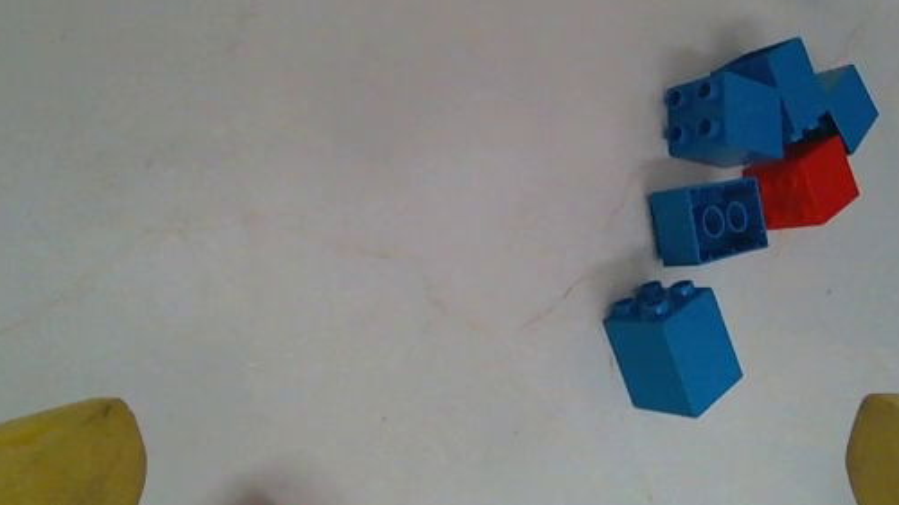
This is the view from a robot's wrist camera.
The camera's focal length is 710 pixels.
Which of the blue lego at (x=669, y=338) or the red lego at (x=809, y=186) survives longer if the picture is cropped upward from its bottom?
the red lego
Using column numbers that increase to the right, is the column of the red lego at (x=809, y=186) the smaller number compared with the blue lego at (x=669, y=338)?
no
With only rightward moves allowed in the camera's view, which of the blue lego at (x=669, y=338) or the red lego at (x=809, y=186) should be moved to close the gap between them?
the blue lego
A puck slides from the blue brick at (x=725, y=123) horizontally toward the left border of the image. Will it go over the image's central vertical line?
yes
